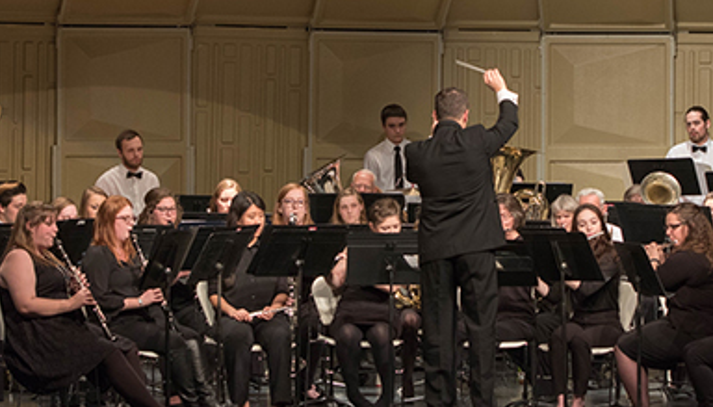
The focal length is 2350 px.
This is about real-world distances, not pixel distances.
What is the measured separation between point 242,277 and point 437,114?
2846mm

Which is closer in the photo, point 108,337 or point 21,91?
point 108,337

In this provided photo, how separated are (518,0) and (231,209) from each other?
351 inches

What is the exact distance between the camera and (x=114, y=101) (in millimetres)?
20638

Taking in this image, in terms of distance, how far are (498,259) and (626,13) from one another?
9.92 m

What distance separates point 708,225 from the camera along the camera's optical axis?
1102 centimetres

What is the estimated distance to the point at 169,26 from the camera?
814 inches

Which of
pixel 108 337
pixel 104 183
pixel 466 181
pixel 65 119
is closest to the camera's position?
pixel 466 181

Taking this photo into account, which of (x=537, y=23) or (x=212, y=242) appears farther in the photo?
(x=537, y=23)

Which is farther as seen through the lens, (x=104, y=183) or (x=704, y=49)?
(x=704, y=49)

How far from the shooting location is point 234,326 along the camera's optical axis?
11731 millimetres

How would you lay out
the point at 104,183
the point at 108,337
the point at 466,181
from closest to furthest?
the point at 466,181 < the point at 108,337 < the point at 104,183

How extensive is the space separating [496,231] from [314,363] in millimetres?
3493

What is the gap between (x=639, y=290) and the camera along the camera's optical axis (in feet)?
34.4

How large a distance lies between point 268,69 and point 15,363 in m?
10.8

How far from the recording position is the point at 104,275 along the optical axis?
11.4 m

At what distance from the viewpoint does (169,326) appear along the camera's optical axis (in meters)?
11.3

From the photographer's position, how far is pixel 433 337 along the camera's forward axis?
9527mm

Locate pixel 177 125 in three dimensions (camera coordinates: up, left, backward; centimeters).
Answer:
(69, 158, -2075)

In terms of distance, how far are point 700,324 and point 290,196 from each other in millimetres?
2816

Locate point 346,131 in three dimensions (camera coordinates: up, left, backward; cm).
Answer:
(65, 9, -2097)

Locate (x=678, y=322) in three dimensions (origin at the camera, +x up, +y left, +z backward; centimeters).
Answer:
(-56, -152, -1105)

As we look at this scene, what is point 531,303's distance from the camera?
12.3m
